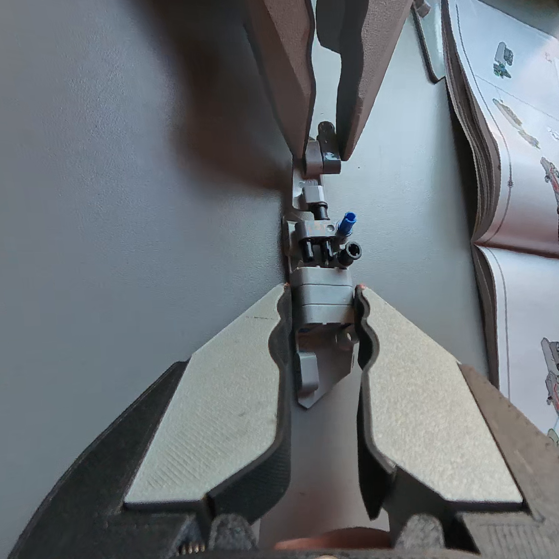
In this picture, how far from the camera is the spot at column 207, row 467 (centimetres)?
6.7

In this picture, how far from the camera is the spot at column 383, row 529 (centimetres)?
13.0

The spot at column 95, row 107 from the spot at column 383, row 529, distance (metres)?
0.199

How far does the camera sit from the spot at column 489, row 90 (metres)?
0.224

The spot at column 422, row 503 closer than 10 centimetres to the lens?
Yes

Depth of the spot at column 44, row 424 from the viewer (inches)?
4.7

